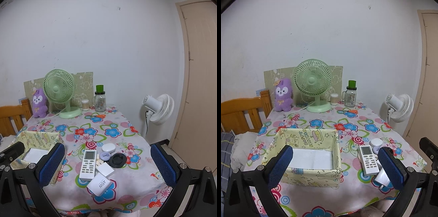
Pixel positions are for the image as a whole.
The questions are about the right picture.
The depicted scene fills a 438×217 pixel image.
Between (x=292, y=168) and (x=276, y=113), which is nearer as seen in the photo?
(x=292, y=168)

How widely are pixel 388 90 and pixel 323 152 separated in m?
0.913

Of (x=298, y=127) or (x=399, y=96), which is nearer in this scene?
(x=298, y=127)

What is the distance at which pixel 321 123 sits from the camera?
0.535 meters

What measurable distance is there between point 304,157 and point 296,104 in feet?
1.721

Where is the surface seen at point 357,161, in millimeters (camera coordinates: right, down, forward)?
(94, 183, 313)

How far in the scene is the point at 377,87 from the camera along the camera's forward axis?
34.31 inches

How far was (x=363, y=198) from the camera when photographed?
0.184m

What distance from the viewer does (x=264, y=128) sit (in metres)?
0.474

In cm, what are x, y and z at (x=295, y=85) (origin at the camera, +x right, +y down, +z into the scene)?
(-19.4, -13.6, 56.2)

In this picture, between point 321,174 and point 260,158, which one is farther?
point 260,158

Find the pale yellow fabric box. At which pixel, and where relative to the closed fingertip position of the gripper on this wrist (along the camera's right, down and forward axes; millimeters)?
(307,133), offset (-80, 37, 198)

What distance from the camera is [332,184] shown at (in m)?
0.213

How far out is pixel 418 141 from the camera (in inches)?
37.48

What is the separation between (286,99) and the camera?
0.647 meters

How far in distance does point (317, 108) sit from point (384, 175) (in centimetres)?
54.1

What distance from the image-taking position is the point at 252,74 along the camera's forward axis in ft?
1.957

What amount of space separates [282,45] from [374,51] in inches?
28.75
